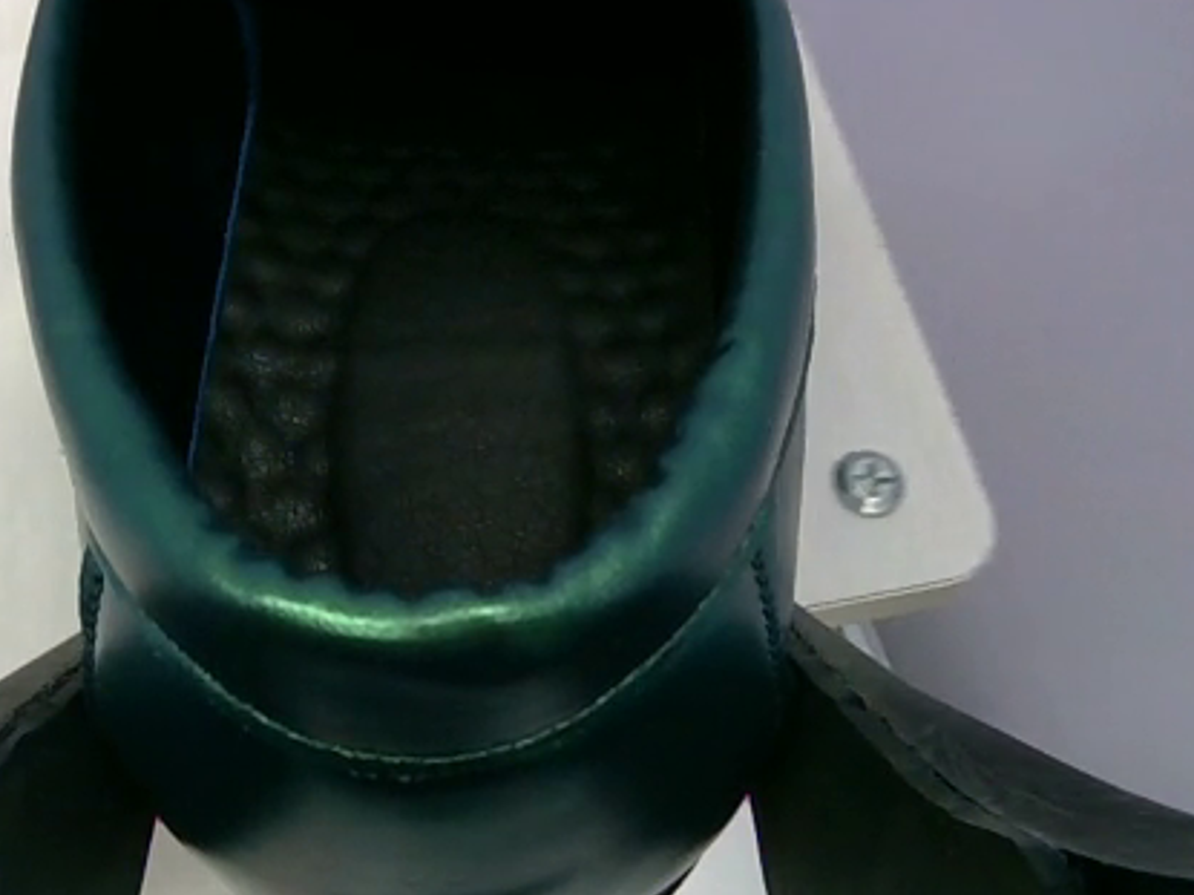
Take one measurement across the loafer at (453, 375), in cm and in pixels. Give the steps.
Real size ≈ 6.2 cm
Endpoints: (44, 375), (801, 375)
Apparent size = 801 - 44 = 757 px
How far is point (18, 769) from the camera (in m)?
0.094
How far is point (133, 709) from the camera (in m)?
0.101
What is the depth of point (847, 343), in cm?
19.5
